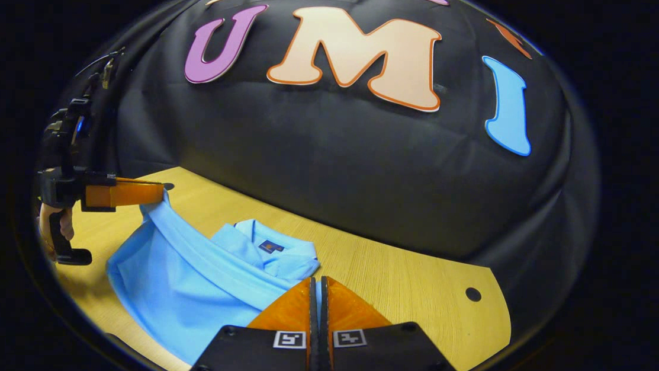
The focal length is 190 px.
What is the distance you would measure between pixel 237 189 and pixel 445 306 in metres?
0.574

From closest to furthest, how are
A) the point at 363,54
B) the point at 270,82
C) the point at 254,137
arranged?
1. the point at 363,54
2. the point at 270,82
3. the point at 254,137

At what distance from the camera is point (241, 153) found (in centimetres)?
41.5

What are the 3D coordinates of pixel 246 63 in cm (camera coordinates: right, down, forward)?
(-18.8, -33.2, 32.6)

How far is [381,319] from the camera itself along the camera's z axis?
0.074 m

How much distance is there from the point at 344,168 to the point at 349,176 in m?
0.020

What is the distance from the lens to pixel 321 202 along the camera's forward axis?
1.379 ft

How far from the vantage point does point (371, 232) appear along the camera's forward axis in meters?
0.421

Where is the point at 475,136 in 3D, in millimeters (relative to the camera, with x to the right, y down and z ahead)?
(308, -120, 300)

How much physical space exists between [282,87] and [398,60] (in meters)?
0.249

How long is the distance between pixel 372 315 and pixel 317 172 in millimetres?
340

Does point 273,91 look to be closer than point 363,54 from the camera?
No

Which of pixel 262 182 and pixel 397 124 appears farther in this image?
pixel 262 182

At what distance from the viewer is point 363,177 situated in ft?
1.247

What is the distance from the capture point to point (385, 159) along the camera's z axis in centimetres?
35.8

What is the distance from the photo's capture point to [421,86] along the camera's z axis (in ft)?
0.973

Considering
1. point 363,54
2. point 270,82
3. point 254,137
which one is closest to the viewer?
point 363,54

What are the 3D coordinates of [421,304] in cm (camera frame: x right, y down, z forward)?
(16.3, 22.8, 23.8)

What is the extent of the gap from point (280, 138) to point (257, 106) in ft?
0.337

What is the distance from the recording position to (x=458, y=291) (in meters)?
0.270

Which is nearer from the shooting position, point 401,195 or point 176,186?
point 401,195

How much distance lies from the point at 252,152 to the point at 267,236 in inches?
8.60

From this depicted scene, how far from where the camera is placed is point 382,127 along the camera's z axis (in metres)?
0.339
